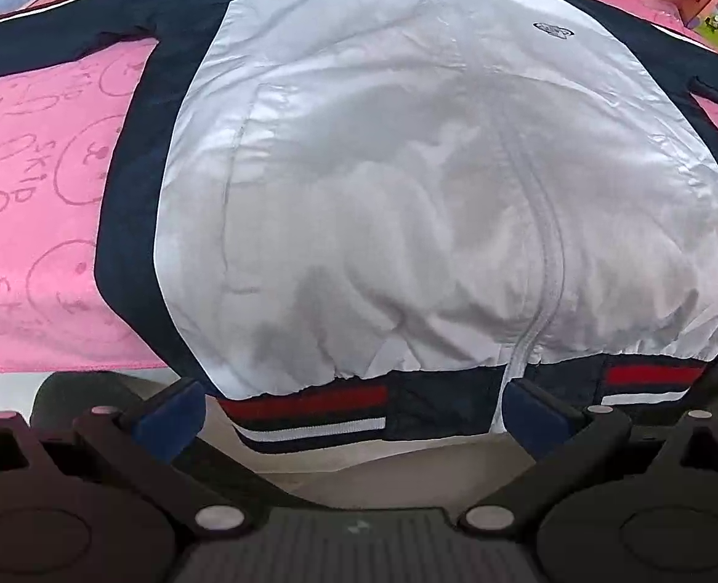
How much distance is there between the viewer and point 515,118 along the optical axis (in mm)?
261

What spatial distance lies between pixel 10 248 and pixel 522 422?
0.828 feet

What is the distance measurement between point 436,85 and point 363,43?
0.068 metres

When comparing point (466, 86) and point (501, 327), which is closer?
point (501, 327)

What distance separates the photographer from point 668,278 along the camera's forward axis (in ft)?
0.712

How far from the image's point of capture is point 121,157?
0.731ft

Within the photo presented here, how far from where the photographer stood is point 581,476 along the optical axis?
0.228 feet

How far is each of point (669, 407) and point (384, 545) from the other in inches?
12.21

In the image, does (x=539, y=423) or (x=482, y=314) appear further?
(x=482, y=314)

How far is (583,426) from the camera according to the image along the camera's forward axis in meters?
0.094

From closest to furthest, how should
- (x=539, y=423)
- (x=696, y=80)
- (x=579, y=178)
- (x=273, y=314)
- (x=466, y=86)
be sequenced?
1. (x=539, y=423)
2. (x=273, y=314)
3. (x=579, y=178)
4. (x=466, y=86)
5. (x=696, y=80)

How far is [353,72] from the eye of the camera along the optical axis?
10.63 inches

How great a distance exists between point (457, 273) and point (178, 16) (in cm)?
31.8

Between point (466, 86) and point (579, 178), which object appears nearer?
point (579, 178)

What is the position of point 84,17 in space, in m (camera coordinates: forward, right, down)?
(0.334, -0.271, -0.266)

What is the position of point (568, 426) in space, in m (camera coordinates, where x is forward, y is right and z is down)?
(0.097, 0.049, 0.032)

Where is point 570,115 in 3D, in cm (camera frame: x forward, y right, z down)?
(27.4, 14.4, -11.8)

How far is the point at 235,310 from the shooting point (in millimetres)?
197

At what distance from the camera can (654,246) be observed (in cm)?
21.7

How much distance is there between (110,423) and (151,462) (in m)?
0.020

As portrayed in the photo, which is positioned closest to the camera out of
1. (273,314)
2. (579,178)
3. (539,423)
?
(539,423)

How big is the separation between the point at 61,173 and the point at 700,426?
307mm

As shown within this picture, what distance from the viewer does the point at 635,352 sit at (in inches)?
9.38
